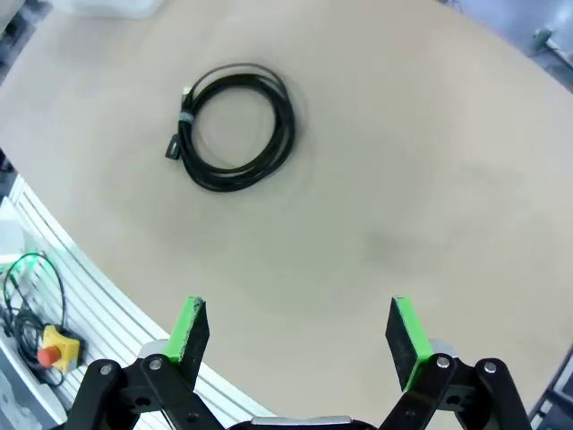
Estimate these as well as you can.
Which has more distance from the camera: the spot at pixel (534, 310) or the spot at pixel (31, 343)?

Given the spot at pixel (31, 343) and the spot at pixel (534, 310), the farther one from the lens is the spot at pixel (31, 343).

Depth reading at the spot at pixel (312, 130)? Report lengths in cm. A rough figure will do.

The distance from the camera to the spot at pixel (312, 130) is 37 cm.

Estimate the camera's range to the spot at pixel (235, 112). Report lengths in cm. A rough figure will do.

Judging by eye, the spot at pixel (235, 112) is 39 cm from the camera.

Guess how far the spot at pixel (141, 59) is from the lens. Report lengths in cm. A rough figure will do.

The camera is separated from the spot at pixel (141, 59) by 42 cm.

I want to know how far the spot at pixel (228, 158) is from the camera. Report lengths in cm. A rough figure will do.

The picture puts the spot at pixel (228, 158) at a depth of 38 cm.

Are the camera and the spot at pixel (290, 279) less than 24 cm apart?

Nope

